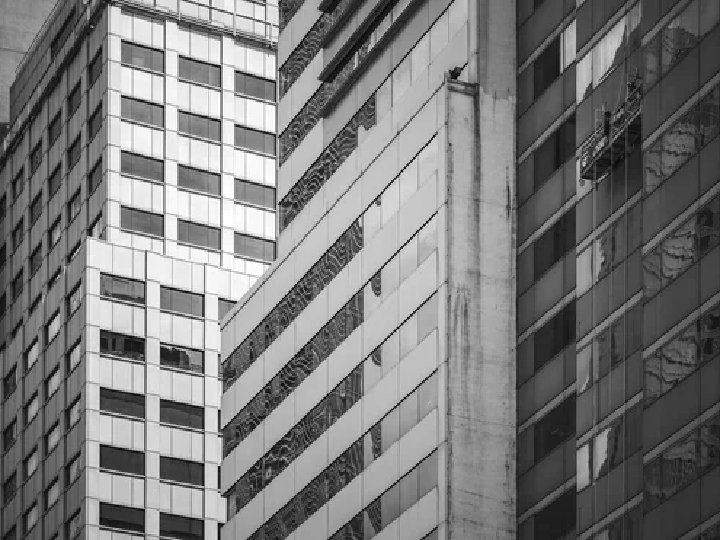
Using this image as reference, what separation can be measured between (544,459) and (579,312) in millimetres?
5293

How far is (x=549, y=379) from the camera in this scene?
7435 centimetres

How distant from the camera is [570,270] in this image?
242 ft

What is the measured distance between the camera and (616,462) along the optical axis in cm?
6817

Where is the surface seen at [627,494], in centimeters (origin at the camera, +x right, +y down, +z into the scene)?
(767, 642, 6736)

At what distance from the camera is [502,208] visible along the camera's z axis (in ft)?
257

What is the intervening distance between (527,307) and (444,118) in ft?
23.5

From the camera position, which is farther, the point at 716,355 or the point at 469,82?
the point at 469,82

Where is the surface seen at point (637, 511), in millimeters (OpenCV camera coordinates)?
(7892, 6859, 66735)

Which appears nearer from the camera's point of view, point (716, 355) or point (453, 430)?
point (716, 355)

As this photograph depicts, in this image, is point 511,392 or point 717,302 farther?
point 511,392

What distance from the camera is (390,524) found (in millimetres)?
79070

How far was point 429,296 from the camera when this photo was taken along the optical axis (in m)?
78.3

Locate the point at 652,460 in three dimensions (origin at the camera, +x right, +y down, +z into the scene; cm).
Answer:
(787, 513, 6327)

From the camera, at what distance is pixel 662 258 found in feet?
212

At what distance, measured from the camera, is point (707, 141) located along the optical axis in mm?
63119

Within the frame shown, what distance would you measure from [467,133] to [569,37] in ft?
18.0

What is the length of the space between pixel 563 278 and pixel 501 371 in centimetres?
448

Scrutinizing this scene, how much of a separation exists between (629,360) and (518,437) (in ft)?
27.2

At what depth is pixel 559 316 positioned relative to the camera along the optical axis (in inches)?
2922

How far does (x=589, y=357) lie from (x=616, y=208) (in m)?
4.55
